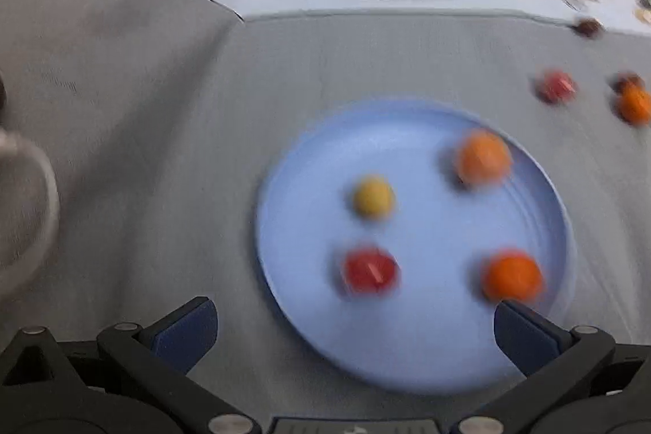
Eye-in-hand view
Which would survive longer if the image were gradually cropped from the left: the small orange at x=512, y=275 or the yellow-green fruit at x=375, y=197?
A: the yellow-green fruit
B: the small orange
B
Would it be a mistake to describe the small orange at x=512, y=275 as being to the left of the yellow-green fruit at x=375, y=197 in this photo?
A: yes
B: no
A
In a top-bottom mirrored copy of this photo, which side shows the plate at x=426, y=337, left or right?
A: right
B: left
A
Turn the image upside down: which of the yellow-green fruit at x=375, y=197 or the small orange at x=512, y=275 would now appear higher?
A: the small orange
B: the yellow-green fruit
A
